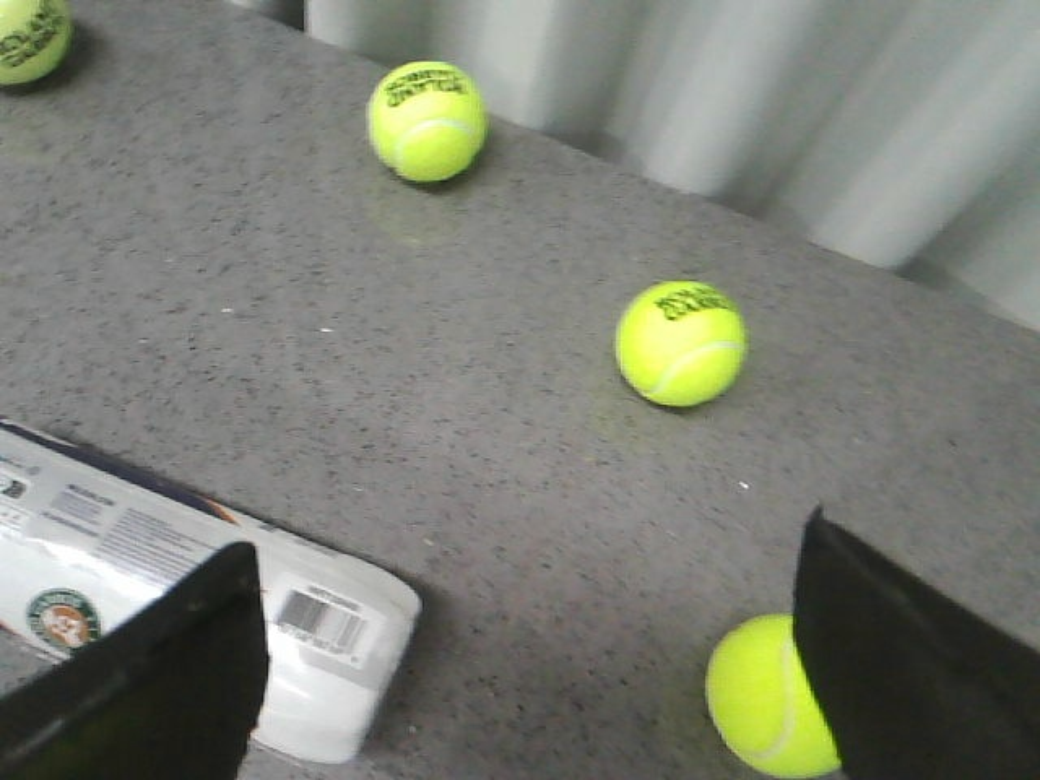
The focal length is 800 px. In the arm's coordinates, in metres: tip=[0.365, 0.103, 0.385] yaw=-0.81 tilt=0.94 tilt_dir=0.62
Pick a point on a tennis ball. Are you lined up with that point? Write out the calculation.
Tennis ball: pixel (680, 342)
Where the gripper would land if lowered straight down: below the picture
Error right in the picture ≈ 0.118 m
Error up in the picture ≈ 0.194 m
Picture right, in the arm's axes = (cos(yaw), sin(yaw)) = (cos(-0.81), sin(-0.81)) = (0.689, -0.724)
Picture up, in the arm's axes = (-sin(yaw), cos(yaw)) = (0.724, 0.689)
Move = error right * picture right + error up * picture up = 0.118 * (0.689, -0.724) + 0.194 * (0.724, 0.689) = (0.222, 0.048) m
New position = tip + move = (0.365, 0.103) + (0.222, 0.048) = (0.587, 0.151) m
Length of the move = sqrt(0.222^2 + 0.048^2) = 0.227 m
Lined up (within 0.02 m)? 0.227 >= 0.02, so no
